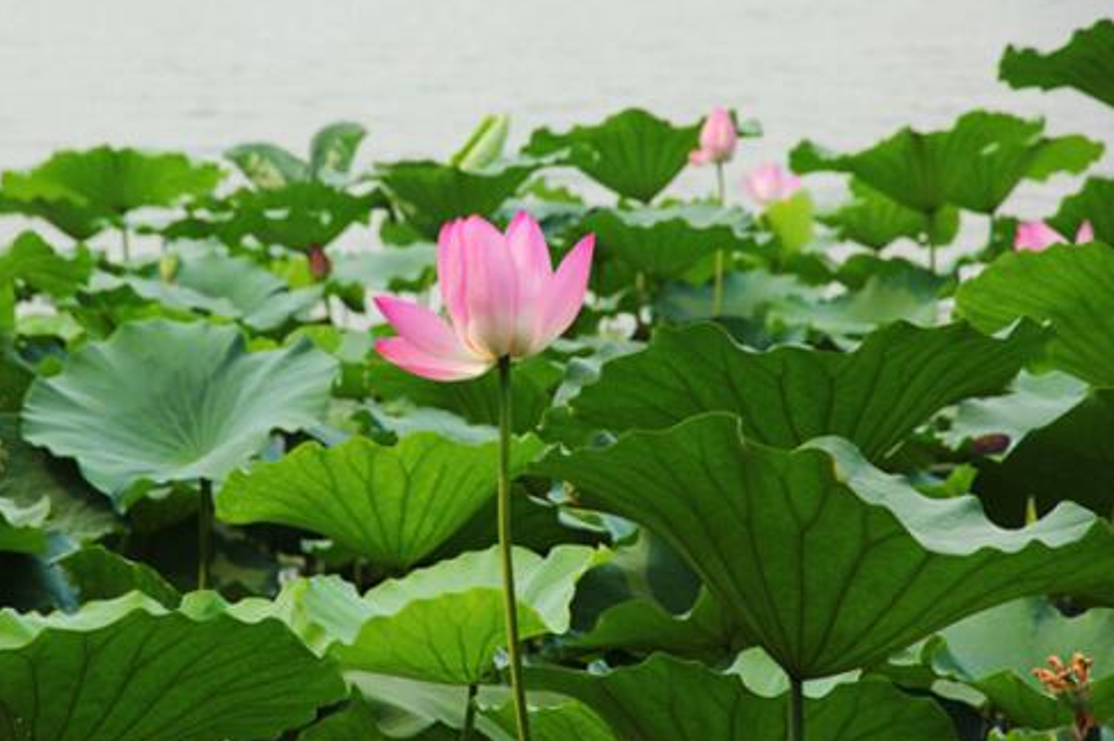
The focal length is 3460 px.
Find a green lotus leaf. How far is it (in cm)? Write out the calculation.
Pixel: (799, 383)
Edges: (552, 419), (1041, 346)
Apparent span = √((1041 - 552)² + (419 - 346)²) = 494 px
True span ≈ 47.6 cm
Depth = focal length × true span / apparent span = 3460 × 47.6 / 494 = 333.4 cm
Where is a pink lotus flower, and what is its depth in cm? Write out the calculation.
Pixel: (488, 300)
Edges: (385, 357), (593, 238)
Apparent span = √((593 - 385)² + (357 - 238)²) = 240 px
True span ≈ 19.9 cm
Depth = focal length × true span / apparent span = 3460 × 19.9 / 240 = 286.9 cm
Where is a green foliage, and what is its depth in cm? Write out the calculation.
Pixel: (172, 405)
Edges: (24, 428), (332, 378)
Apparent span = √((332 - 24)² + (428 - 378)²) = 312 px
True span ≈ 34.8 cm
Depth = focal length × true span / apparent span = 3460 × 34.8 / 312 = 385.9 cm
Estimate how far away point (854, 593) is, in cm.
282.5
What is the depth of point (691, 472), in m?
2.85
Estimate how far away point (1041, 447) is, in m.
3.59
